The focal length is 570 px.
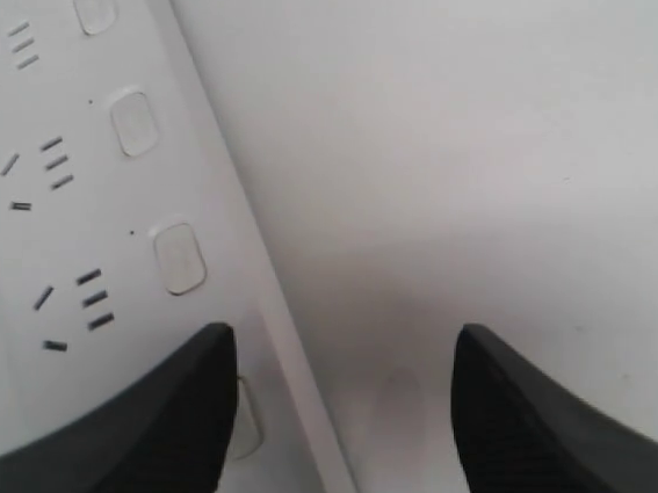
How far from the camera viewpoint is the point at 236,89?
183 millimetres

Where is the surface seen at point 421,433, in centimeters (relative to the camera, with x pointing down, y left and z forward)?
(4.9, -2.4, 15.0)

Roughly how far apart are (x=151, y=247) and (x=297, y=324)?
0.045 meters

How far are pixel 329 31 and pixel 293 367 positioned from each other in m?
0.105

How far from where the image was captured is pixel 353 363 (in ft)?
0.517

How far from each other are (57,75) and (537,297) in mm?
148

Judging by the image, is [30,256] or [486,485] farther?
[30,256]

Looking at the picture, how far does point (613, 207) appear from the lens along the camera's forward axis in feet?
0.493

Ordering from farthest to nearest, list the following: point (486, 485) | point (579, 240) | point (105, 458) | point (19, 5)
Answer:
1. point (19, 5)
2. point (579, 240)
3. point (486, 485)
4. point (105, 458)

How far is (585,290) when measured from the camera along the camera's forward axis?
14.8cm

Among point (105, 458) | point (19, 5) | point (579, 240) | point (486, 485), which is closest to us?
point (105, 458)

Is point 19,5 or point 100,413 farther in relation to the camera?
point 19,5

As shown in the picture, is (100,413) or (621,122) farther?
(621,122)

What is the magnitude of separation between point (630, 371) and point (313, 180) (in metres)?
0.098

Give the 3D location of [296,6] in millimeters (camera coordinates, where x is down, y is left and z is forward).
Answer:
(-78, 11, 185)

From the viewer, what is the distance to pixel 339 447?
15.2 centimetres

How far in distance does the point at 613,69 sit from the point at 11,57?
175 mm

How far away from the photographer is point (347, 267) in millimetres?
163

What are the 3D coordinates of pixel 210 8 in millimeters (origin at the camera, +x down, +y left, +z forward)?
(-80, 40, 192)

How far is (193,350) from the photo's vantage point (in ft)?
0.334

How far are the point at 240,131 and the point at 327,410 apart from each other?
8.8 cm

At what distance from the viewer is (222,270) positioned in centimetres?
14.3

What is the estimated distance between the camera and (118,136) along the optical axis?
6.22 inches
